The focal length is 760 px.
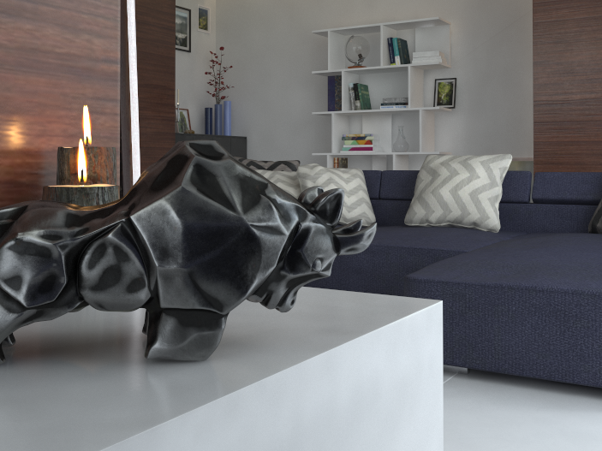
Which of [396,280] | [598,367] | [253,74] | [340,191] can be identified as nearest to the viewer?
[340,191]

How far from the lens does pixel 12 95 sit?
2.64 feet

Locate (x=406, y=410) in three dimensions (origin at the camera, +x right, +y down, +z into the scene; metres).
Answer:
(0.09, 0.16, 0.68)

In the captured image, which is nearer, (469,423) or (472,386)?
(469,423)

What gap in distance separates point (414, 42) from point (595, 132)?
7.09 ft

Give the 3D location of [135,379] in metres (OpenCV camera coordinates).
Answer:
(-0.10, 0.09, 0.47)

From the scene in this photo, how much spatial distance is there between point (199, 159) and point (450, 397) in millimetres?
1779

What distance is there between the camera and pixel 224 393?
447mm

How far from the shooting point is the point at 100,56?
3.01 feet

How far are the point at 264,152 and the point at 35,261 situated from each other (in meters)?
6.77

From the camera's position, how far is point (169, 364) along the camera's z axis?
506 millimetres

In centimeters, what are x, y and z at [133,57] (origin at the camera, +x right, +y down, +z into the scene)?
(-22, -22, 98)

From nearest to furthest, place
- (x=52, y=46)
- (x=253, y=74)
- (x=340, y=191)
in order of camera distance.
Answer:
1. (x=340, y=191)
2. (x=52, y=46)
3. (x=253, y=74)

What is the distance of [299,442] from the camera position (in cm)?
52

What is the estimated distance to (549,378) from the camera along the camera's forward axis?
220 centimetres

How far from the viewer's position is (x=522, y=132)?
6.00 m

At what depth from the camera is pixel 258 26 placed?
7.15 metres

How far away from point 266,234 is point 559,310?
1.84 metres

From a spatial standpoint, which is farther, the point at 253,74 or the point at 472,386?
the point at 253,74

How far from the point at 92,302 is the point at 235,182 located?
0.40ft

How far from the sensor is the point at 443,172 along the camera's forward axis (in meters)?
3.93

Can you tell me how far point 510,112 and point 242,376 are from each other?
232 inches

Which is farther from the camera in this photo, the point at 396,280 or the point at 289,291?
the point at 396,280
